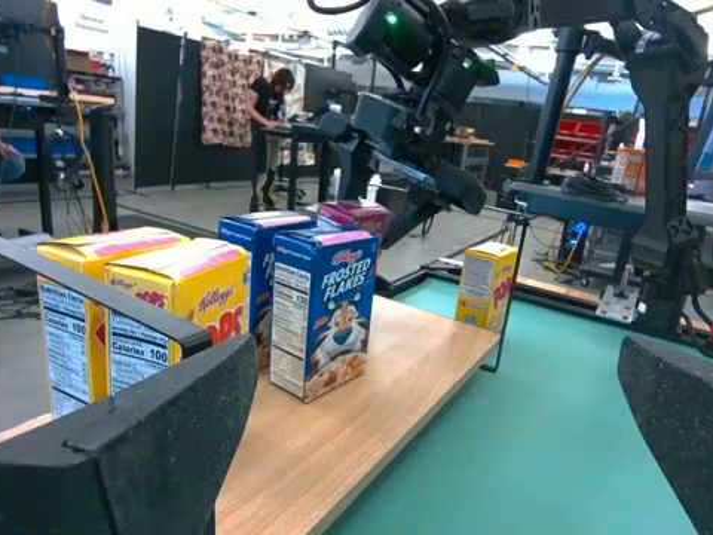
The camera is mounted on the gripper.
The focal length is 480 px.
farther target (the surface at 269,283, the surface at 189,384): surface at 269,283
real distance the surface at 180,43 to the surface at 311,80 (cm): 146
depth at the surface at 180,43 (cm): 430
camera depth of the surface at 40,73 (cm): 244
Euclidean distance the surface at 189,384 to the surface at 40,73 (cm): 294
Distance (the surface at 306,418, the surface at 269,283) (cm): 11
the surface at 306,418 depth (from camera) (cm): 35
